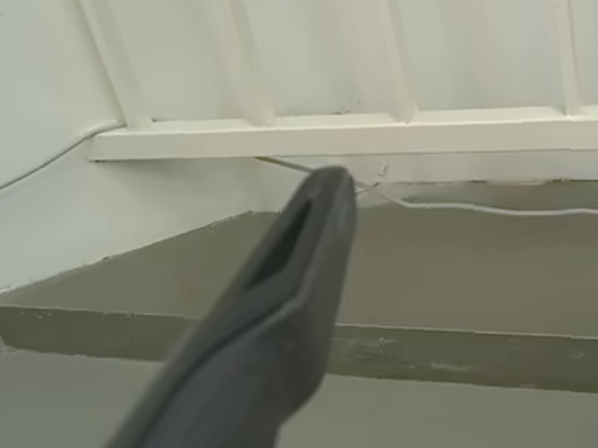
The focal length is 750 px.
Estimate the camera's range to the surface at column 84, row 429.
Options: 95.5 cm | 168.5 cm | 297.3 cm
95.5 cm
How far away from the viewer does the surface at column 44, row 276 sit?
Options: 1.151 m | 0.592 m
1.151 m
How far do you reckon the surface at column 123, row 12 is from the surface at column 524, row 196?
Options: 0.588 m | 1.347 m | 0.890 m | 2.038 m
0.588 m
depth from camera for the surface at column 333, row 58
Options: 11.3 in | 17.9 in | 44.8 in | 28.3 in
44.8 in
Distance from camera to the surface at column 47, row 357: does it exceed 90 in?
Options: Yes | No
No
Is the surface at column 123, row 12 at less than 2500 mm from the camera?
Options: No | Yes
Yes
